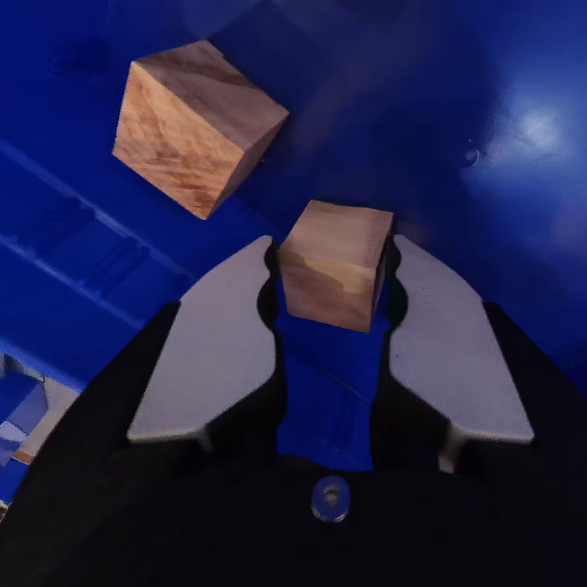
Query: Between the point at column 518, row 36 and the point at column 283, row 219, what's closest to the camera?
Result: The point at column 518, row 36.
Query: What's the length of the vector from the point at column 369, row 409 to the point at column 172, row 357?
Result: 11.7 cm.
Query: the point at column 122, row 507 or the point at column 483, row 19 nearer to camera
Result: The point at column 122, row 507.
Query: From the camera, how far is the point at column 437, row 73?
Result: 9.9 cm.
